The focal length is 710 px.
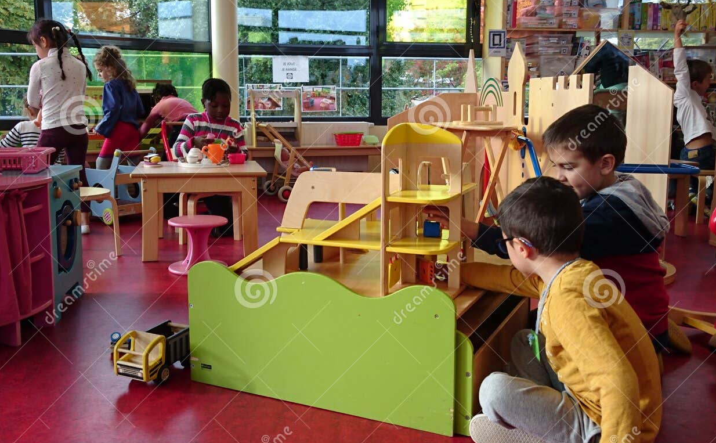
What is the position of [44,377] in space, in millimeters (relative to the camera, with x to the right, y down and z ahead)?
(-1210, 600, 2712)

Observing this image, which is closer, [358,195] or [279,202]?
[358,195]

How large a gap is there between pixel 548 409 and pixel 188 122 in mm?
3731

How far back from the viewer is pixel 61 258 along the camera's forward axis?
3482 millimetres

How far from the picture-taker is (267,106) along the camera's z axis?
7.97 m

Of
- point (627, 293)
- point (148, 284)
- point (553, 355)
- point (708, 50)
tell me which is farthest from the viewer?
point (708, 50)

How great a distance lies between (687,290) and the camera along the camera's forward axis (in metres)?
3.93

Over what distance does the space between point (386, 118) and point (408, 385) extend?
6.42 m

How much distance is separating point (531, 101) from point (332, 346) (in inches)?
111

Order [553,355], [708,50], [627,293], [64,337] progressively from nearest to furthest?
[553,355]
[627,293]
[64,337]
[708,50]

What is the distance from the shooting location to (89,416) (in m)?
2.37

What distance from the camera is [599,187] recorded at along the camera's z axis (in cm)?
249

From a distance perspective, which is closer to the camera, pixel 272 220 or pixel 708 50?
pixel 272 220

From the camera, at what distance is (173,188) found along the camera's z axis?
14.2 feet

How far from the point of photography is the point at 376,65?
8086 millimetres

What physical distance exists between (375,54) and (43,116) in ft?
13.4

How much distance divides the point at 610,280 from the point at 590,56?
2.62 metres

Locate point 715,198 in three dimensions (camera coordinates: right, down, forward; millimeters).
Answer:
(2488, -162, 4991)

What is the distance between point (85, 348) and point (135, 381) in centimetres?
46

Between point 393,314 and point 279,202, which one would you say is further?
point 279,202

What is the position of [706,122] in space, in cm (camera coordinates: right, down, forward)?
(258, -74, 530)

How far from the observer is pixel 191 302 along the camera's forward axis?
260 centimetres

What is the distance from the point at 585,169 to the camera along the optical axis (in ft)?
8.09
